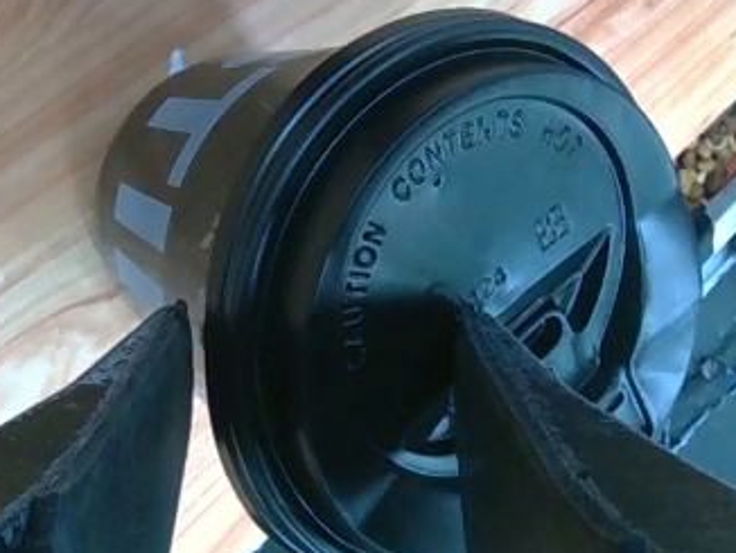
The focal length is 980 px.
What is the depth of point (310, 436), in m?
0.13
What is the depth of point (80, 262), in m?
0.22
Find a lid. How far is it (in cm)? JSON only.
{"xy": [416, 229], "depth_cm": 13.4}
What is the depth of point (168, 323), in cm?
13.2
